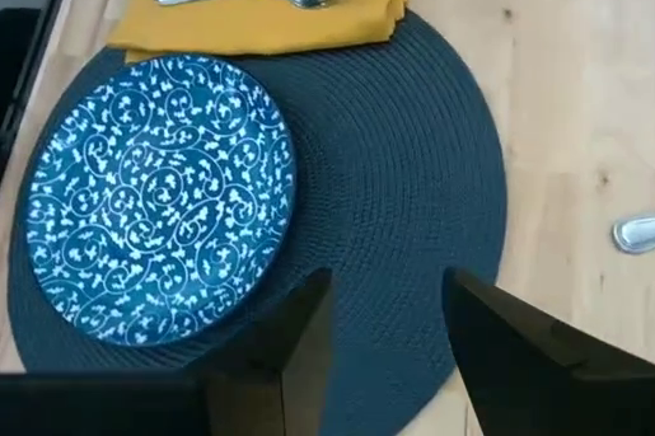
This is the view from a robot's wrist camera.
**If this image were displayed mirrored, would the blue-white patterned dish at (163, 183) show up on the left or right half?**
Right.

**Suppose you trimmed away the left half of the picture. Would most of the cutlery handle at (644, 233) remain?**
Yes.

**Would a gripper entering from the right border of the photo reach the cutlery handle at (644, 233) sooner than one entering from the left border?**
Yes.

